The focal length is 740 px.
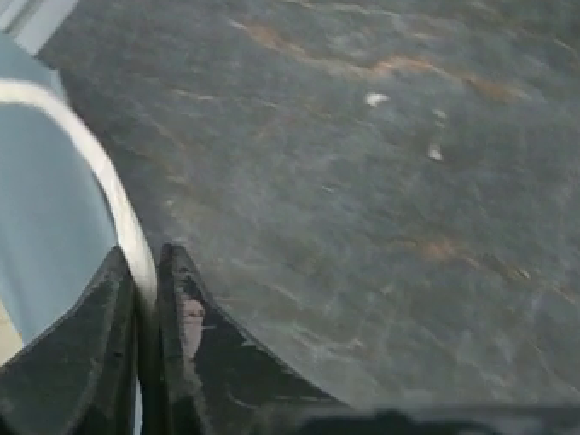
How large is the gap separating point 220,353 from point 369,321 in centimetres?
36.9

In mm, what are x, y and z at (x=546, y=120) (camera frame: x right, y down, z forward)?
(148, -58, 463)

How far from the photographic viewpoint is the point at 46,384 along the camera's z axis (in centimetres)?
7.9

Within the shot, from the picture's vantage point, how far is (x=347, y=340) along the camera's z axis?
17.84 inches

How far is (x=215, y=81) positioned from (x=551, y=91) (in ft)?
0.650

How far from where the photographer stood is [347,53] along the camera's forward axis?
457 mm

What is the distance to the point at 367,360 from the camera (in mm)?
453

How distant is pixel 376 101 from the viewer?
457 mm

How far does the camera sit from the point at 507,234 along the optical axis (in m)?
0.460

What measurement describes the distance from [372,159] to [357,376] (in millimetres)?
128

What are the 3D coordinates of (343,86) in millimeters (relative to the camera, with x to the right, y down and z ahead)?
(31, -80, 456)

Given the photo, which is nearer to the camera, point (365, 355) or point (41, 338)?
point (41, 338)

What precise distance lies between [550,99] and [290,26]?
158 mm

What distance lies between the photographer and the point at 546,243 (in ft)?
1.514

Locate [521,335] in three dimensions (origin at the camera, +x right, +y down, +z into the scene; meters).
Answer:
(0.129, 0.067, 0.459)

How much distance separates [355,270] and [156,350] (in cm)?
34.6

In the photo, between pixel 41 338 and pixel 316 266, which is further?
pixel 316 266

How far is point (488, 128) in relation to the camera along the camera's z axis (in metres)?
0.461

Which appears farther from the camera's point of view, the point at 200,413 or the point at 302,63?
the point at 302,63

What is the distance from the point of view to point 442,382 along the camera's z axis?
45.6cm

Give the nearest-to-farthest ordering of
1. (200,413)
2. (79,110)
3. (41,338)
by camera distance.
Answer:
(200,413), (41,338), (79,110)

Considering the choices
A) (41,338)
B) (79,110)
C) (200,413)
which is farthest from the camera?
(79,110)

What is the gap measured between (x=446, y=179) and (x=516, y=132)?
5.0 cm
